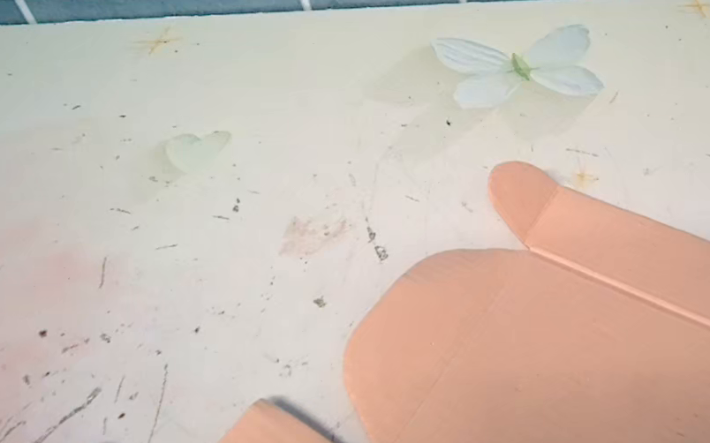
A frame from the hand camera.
is the spot at pixel column 246, row 378 further away than 20 centimeters from cam
(Y/N) Answer: Y.
How far from the camera would you say the spot at pixel column 517, row 56 is? Answer: 36.6 centimeters.
Tell me if the spot at pixel column 397, row 121 is farther away than the spot at pixel column 663, row 184. (Y/N) Answer: Y.
How much further from the lens than the spot at pixel column 651, row 416 is the spot at pixel column 62, row 141? Answer: 19.9 centimeters.
Can you measure the spot at pixel column 62, row 141 to the spot at pixel column 397, row 121? Answer: 18.6 centimeters.
What is the depth value of the spot at pixel column 275, row 79? Answer: 39.9 centimeters.
Next, the distance between the spot at pixel column 246, row 378 and the spot at pixel column 651, row 416. Answer: 14.8 centimeters.
